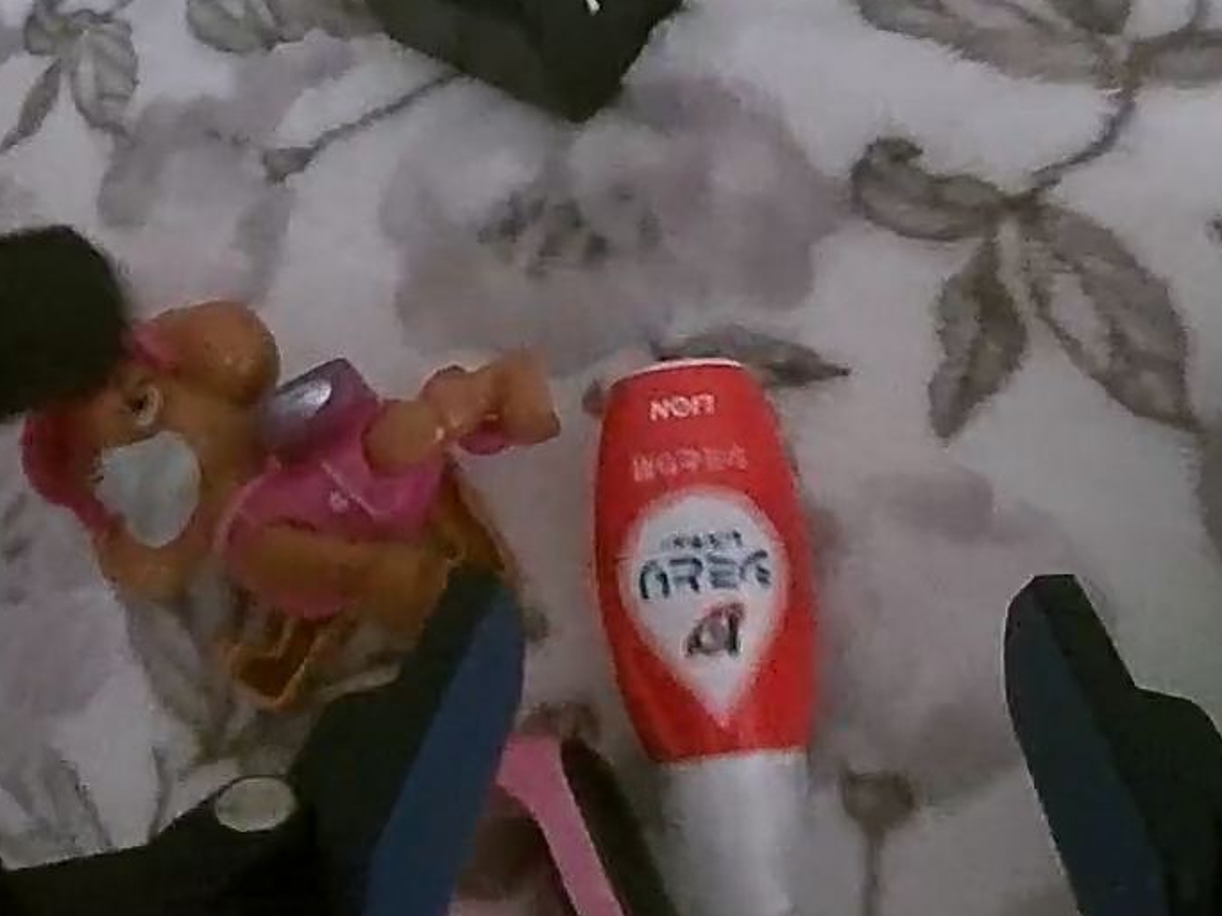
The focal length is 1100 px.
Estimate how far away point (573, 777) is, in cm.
12.9
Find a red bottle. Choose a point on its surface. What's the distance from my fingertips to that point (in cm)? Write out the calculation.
Where the fingertips would meet: at (762, 606), depth ≈ 12.9 cm
Red bottle: at (698, 508), depth ≈ 13.9 cm
Forward = object depth - fingertip depth = 13.9 - 12.9 = 1.0 cm
Right of the fingertips ≈ -0.8 cm
Down from the fingertips ≈ -1.0 cm
Straight-line distance = √(forward² + right² + down²) = √(1.0² + (-0.8)² + (-1.0)²) = 1.6 cm
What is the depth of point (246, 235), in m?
0.192
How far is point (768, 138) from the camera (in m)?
0.185
